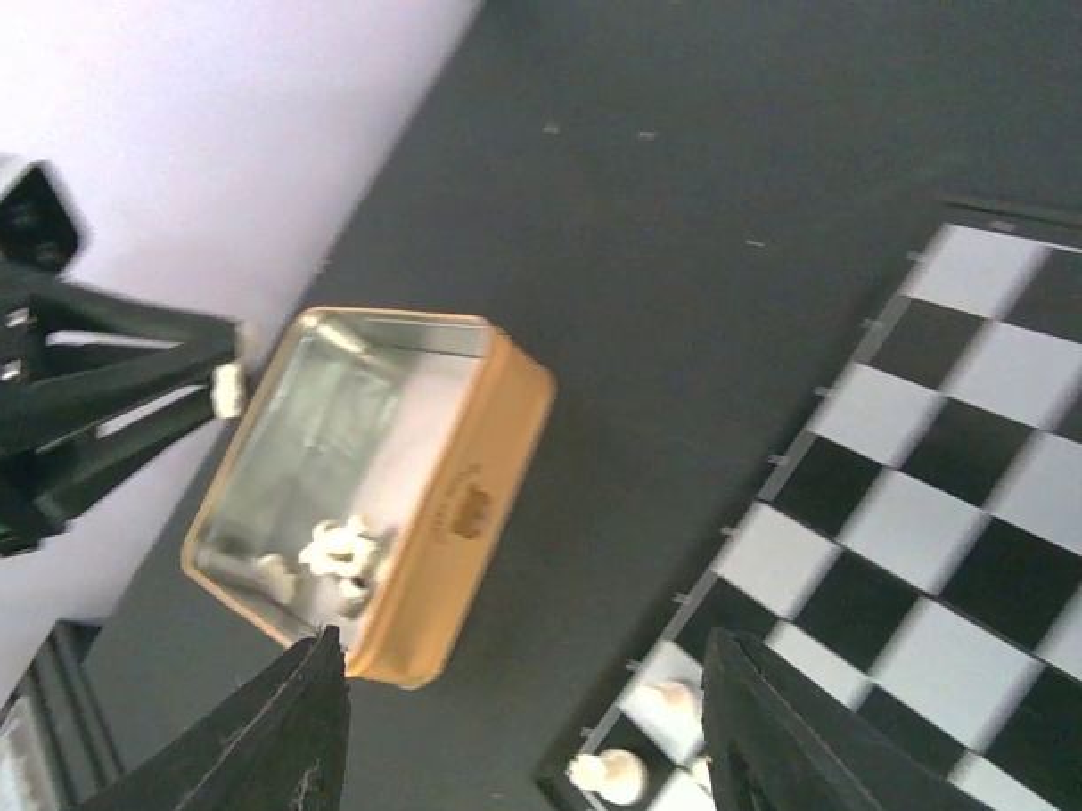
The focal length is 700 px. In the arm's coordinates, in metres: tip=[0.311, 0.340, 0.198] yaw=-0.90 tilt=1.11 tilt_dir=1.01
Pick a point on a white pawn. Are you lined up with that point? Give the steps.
White pawn: pixel (612, 774)
Going straight down, the gripper lands at: (843, 777)
Error right in the picture ~ -0.070 m
Error up in the picture ~ 0.002 m
Picture right, in the arm's axes = (cos(yaw), sin(yaw)) = (cos(-0.90), sin(-0.90)) = (0.622, -0.783)
Picture up, in the arm's axes = (-sin(yaw), cos(yaw)) = (0.783, 0.622)
Move = error right * picture right + error up * picture up = -0.070 * (0.622, -0.783) + 0.002 * (0.783, 0.622) = (-0.042, 0.056) m
Goal = tip + move = (0.311, 0.340) + (-0.042, 0.056) = (0.269, 0.396) m
Length of the move = sqrt((-0.042)**2 + 0.056**2) = 0.070 m
Lined up (within 0.02 m)? 0.070 >= 0.02, so no
